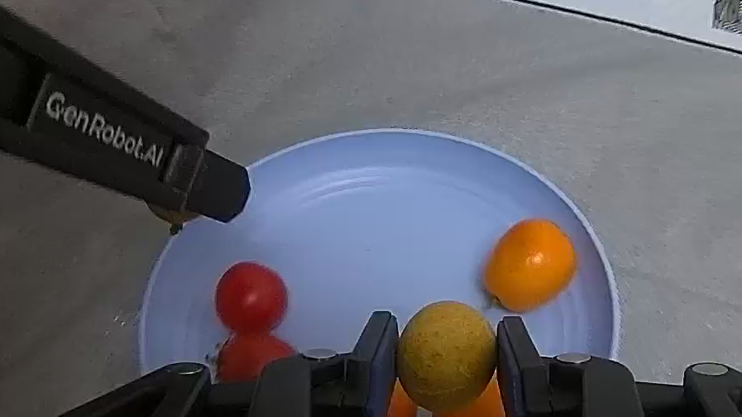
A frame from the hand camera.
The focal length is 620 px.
Q1. the orange @ 534,262 how wide
Use centimetres. Tell me briefly.
A1. Something like 4.0 cm.

Q2. Tell me: the blue plate or the yellow fruit @ 447,344, which is nearer the camera? Tell me briefly.
A2. The yellow fruit, I think.

Q3. Need depth of the orange @ 534,262 from the camera. Use centimetres. Tell me briefly.
A3. 24.8 cm.

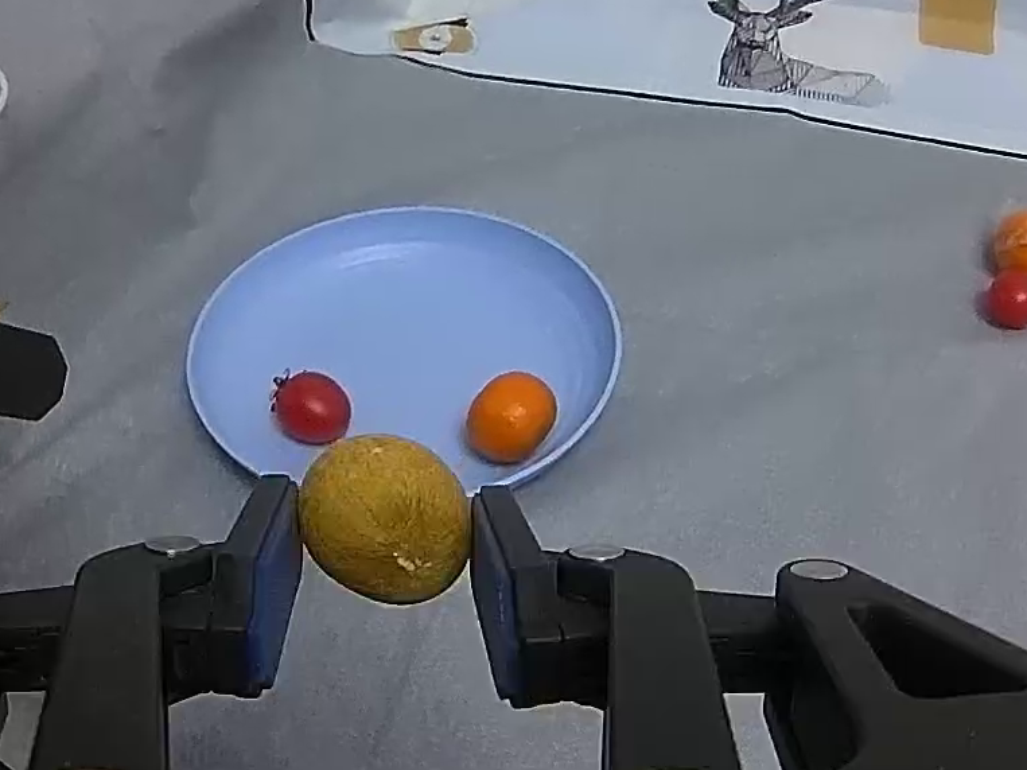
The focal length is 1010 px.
Q4. Tell me: the orange @ 513,413 or the grey sheet @ 124,19, which is nearer the camera? Tell me briefly.
A4. The orange, I think.

Q5. Need depth of the round blue plate from the camera. Use centimetres. Tell me briefly.
A5. 49.9 cm.

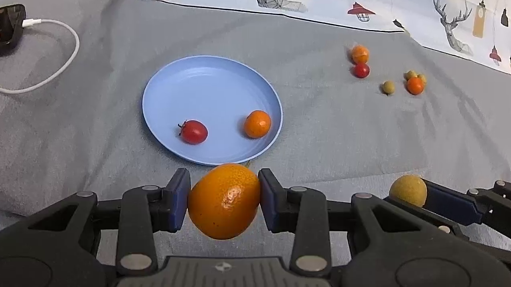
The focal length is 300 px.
Q6. Tell me: the light blue plate or the red fruit @ 193,132, which is nearer the camera? Tell me briefly.
A6. The red fruit, I think.

